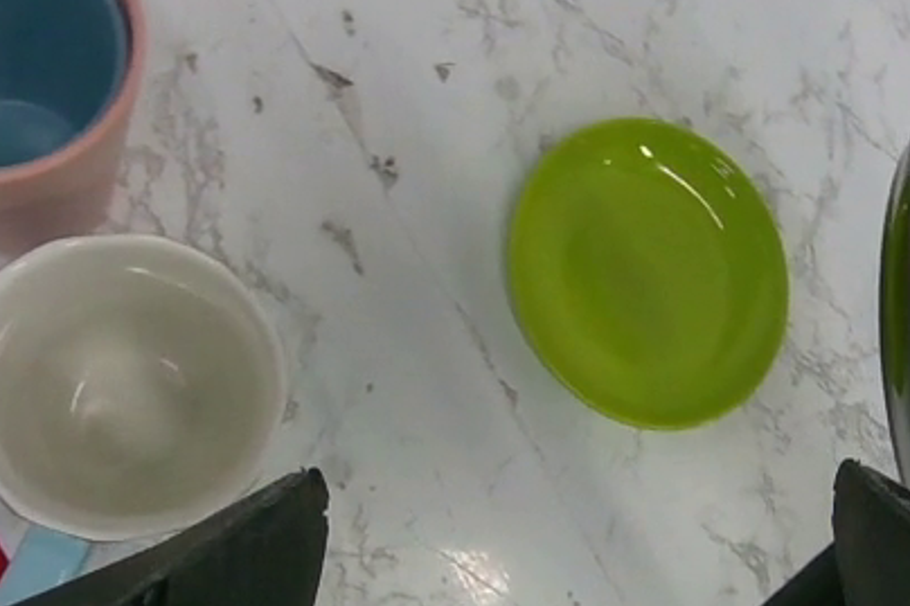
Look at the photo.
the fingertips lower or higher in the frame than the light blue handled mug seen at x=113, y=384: lower
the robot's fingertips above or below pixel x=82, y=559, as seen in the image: above
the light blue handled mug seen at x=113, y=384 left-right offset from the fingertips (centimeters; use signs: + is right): -17.6
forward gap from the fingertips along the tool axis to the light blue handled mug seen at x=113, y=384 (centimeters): 12.7
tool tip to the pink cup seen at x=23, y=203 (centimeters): 18.6
